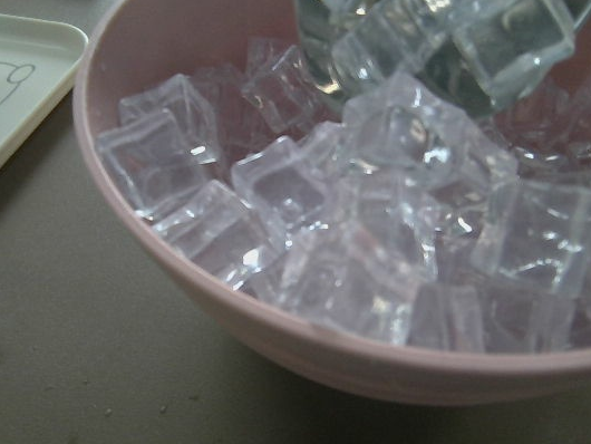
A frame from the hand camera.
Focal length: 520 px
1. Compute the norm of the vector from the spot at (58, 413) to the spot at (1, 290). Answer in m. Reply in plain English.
Measured in 3D, the distance from the spot at (58, 413) to the spot at (1, 290) is 0.062 metres.
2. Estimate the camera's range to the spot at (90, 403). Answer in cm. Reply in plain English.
From the lens, the spot at (90, 403) is about 18.3 centimetres away.
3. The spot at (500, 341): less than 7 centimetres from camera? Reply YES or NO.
NO
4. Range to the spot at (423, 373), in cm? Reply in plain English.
Looking through the camera, the spot at (423, 373) is about 9.3 centimetres away.
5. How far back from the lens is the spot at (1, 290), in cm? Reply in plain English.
The range from the camera to the spot at (1, 290) is 21.3 centimetres.
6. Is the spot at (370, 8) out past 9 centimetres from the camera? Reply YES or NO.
YES
